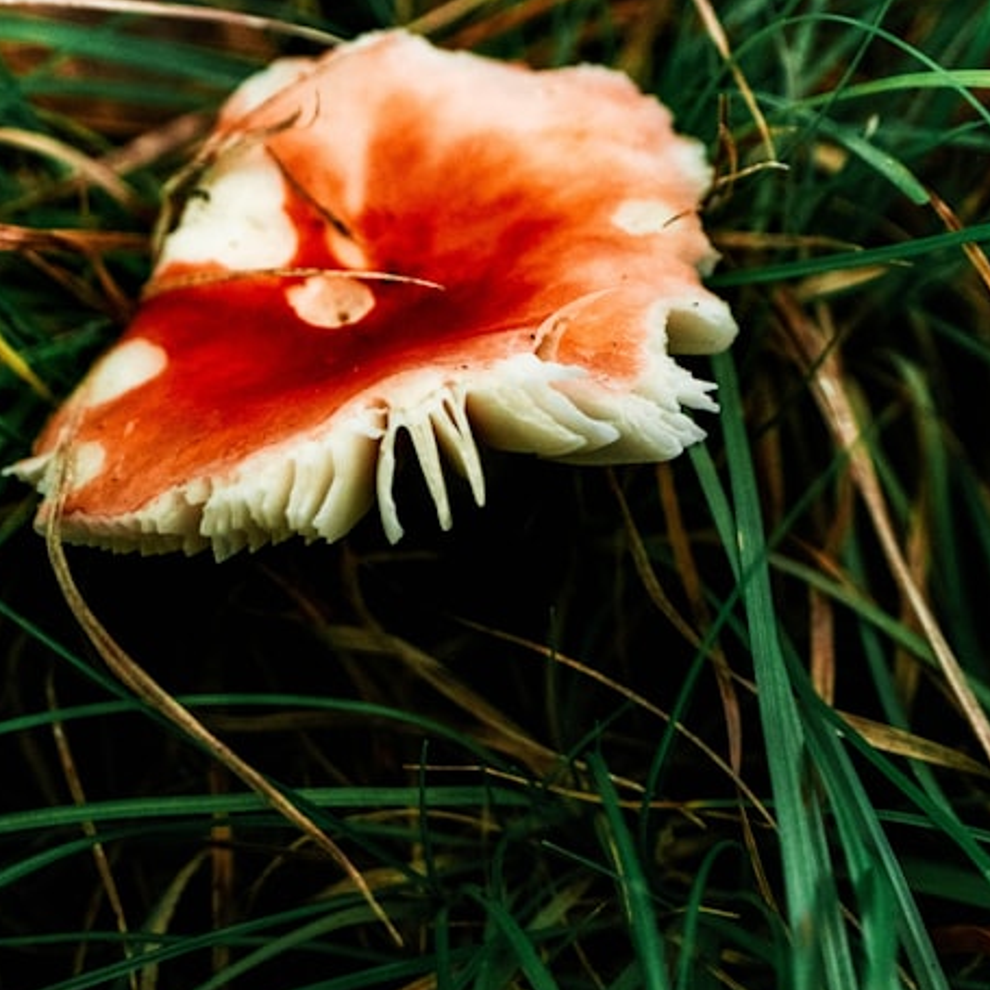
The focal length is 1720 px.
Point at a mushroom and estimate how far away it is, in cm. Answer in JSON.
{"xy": [392, 305], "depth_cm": 16.7}
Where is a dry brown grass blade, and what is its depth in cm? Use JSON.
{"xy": [925, 621], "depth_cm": 15.5}
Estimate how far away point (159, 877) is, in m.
0.167
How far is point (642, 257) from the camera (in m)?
0.153
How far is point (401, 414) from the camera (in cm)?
13.6
